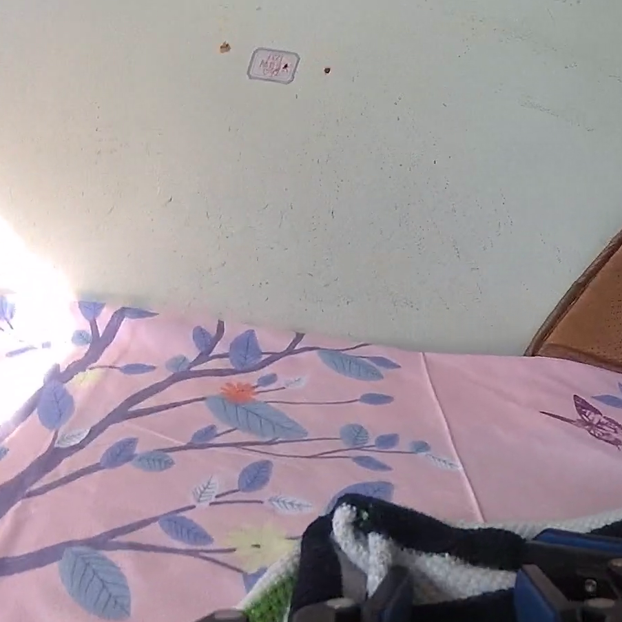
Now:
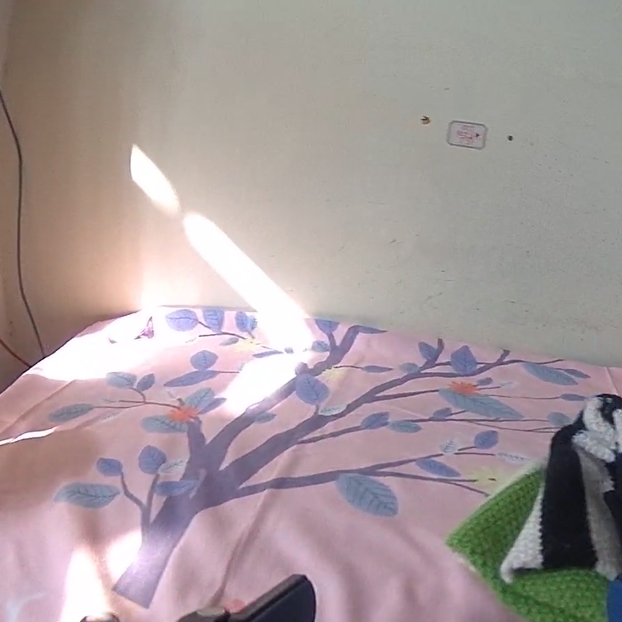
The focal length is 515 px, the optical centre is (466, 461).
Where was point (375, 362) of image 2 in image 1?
[137, 358]
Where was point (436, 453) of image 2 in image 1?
[187, 505]
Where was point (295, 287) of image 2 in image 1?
[59, 262]
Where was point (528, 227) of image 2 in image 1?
[336, 182]
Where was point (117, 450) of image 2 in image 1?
out of view
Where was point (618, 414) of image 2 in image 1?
moved
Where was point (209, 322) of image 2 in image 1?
out of view
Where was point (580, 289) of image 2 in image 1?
[395, 259]
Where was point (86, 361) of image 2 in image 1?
out of view
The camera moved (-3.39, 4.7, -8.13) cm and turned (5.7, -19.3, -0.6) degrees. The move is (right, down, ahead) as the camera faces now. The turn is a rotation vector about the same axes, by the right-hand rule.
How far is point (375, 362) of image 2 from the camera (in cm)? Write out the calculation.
Match in image 1: (137, 358)
Lens distortion: too large to triangulate
Depth by eye ≈ 44.3 cm
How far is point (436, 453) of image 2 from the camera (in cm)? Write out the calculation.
Match in image 1: (187, 505)
Lens distortion: too large to triangulate
Depth by eye ≈ 32.3 cm
